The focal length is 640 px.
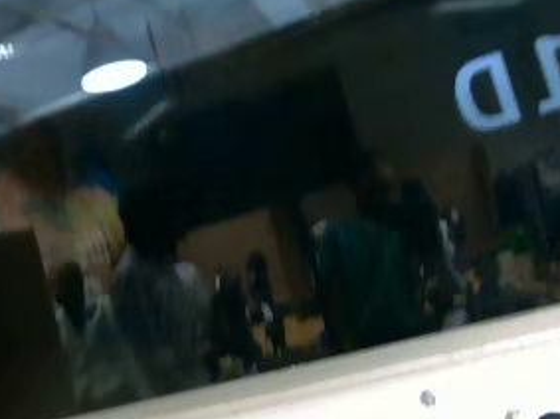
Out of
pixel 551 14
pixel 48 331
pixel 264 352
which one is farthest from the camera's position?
pixel 48 331

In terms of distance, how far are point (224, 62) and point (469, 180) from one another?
13.31 inches

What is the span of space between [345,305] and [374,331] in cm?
4.7

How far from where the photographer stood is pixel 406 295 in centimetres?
79.6

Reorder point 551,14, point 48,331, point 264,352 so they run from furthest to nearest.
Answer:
point 48,331 > point 264,352 > point 551,14

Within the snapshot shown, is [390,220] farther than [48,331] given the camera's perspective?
No

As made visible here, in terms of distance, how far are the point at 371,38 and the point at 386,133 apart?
0.386ft

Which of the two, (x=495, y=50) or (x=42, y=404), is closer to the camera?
(x=495, y=50)

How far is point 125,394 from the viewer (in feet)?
2.850

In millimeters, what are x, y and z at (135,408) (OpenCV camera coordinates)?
(-199, 274, 870)

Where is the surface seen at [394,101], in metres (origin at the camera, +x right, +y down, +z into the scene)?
(0.137, -0.130, 0.791)

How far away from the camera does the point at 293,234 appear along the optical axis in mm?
818

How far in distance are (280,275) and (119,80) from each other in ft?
1.120

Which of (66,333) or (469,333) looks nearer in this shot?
(469,333)

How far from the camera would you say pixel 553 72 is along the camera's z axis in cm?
75.8

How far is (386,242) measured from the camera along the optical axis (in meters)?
0.798

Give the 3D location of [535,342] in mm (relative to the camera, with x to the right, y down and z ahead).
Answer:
(285, 150, 748)

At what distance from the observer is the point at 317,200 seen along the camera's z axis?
2.663ft

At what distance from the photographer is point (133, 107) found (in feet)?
2.806

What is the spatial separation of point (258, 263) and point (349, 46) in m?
0.295

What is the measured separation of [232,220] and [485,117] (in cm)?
33.1

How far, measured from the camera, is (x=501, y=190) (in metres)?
0.771

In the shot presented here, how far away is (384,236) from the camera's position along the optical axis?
0.798 m
